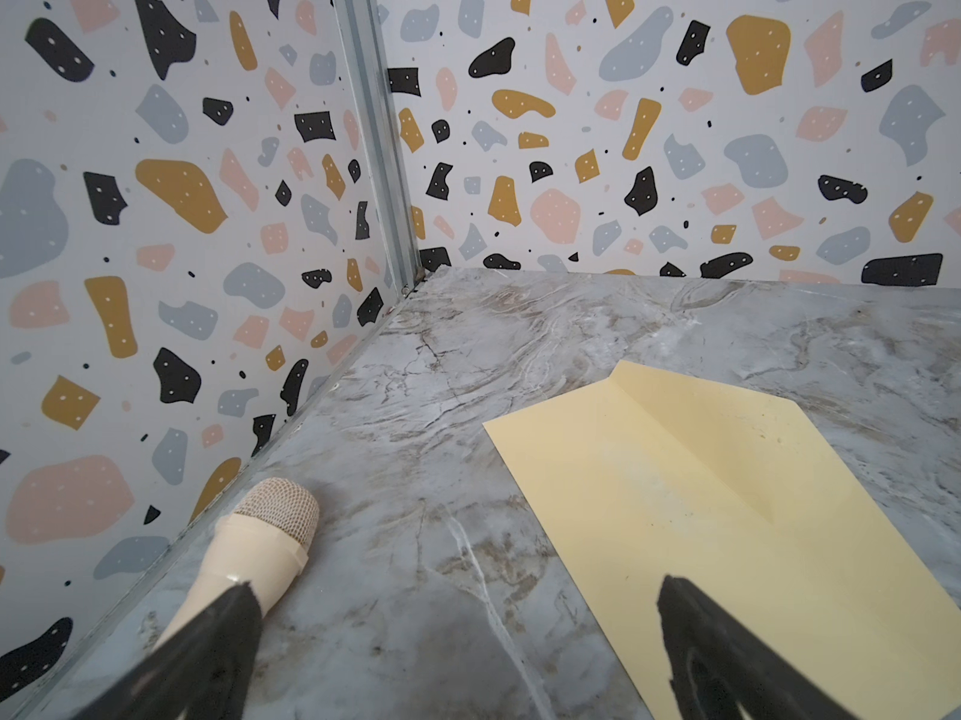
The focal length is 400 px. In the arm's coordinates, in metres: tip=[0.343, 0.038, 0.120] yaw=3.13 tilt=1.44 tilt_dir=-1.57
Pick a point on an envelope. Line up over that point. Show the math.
Envelope: pixel (733, 529)
Where the gripper would land: below the picture
Offset right in the picture ~ 0.141 m
Offset up in the picture ~ 0.088 m
Picture right, in the arm's axes = (cos(yaw), sin(yaw)) = (cos(3.13), sin(3.13)) = (-1.000, 0.012)
Picture up, in the arm's axes = (-sin(yaw), cos(yaw)) = (-0.012, -1.000)
Move = offset right * picture right + offset up * picture up = 0.141 * (-1.000, 0.012) + 0.088 * (-0.012, -1.000) = (-0.142, -0.086) m
New position = tip + move = (0.343, 0.038) + (-0.142, -0.086) = (0.201, -0.048) m
Distance to move = sqrt((-0.142)**2 + (-0.086)**2) = 0.166 m
Lined up before moving (within 0.02 m)? 0.166 >= 0.02, so no
